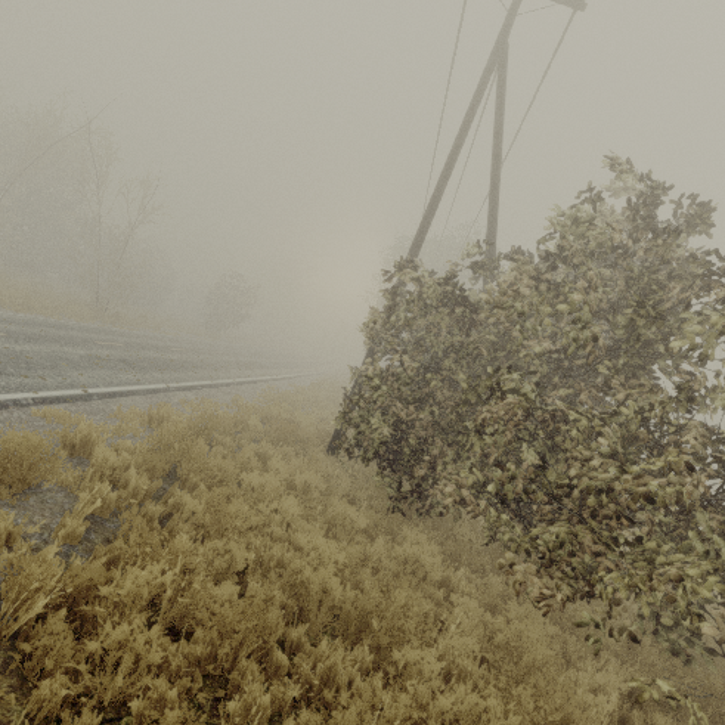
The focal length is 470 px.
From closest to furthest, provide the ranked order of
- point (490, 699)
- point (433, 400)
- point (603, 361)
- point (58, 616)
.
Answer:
point (58, 616)
point (490, 699)
point (603, 361)
point (433, 400)

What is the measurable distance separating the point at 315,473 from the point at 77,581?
532 centimetres

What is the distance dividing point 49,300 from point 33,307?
5.04 m

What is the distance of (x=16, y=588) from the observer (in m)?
3.07

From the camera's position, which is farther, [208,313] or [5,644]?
[208,313]

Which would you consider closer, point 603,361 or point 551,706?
point 551,706

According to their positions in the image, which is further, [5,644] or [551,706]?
[551,706]

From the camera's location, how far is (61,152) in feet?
73.5

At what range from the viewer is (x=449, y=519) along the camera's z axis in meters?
8.85

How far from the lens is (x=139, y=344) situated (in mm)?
17424

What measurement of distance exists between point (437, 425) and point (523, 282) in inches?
109

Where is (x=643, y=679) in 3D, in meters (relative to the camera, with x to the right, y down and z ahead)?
(2.86, 3.27, 5.08)

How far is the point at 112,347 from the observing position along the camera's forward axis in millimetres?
14624

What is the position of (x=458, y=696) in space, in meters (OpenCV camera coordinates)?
(0.73, 2.57, 3.68)

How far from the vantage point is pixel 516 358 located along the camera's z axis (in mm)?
8467

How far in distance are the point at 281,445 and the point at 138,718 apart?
7352 millimetres

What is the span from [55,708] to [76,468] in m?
3.67

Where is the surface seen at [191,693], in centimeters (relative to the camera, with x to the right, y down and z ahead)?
(-126, 243, 334)

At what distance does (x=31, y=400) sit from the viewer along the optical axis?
748cm

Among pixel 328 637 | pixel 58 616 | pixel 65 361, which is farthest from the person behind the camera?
pixel 65 361
